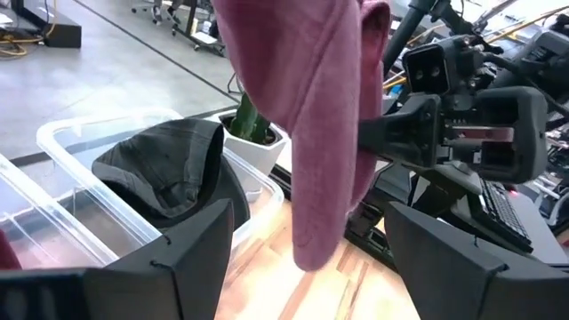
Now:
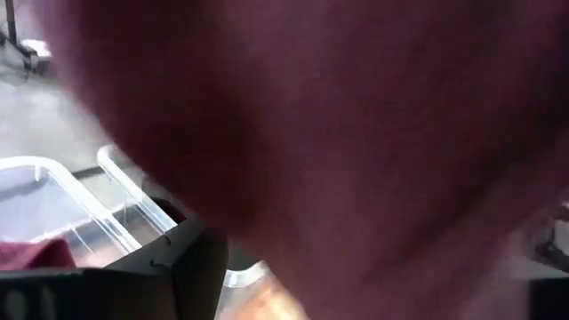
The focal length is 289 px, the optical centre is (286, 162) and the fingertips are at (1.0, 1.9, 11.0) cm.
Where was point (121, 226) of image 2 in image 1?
[69, 214]
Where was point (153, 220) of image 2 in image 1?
[107, 206]
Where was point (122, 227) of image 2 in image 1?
[70, 215]
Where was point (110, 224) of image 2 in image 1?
[56, 212]
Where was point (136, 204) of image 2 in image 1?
[86, 190]
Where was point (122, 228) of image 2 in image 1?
[70, 217]
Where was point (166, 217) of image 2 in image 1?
[121, 202]
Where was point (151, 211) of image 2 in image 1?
[104, 196]
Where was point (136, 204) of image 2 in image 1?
[86, 189]
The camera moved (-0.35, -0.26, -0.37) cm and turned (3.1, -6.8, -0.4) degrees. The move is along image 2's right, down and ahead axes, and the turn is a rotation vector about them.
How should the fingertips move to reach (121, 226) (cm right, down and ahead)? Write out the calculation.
In image 1: (69, 214)
Lens distortion: small
Corrected for the turn = (69, 214) rotated by (-3.1, 6.8, 0.4) degrees = (116, 224)
Shift in x = 116 − 121 = -5 px, too small to triangulate
Estimated depth ≈ 28.1 cm
Right of the camera ≈ -16.3 cm
Down from the camera ≈ 6.3 cm
From the fingertips = (right, down, depth) − fingertips = (-16.3, 6.3, 28.1) − (1.0, 1.9, 11.0) = (-17.3, 4.4, 17.1) cm
Would the fingertips close on that exact spot? no
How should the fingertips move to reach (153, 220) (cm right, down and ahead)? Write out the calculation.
In image 1: (107, 206)
Lens distortion: small
Corrected for the turn = (107, 206) rotated by (-3.1, 6.8, 0.4) degrees = (150, 218)
Shift in x = 150 − 153 = -3 px, too small to triangulate
Estimated depth ≈ 30.0 cm
Right of the camera ≈ -14.0 cm
Down from the camera ≈ 6.0 cm
From the fingertips = (right, down, depth) − fingertips = (-14.0, 6.0, 30.0) − (1.0, 1.9, 11.0) = (-15.0, 4.1, 19.0) cm
Would the fingertips close on that exact spot? no
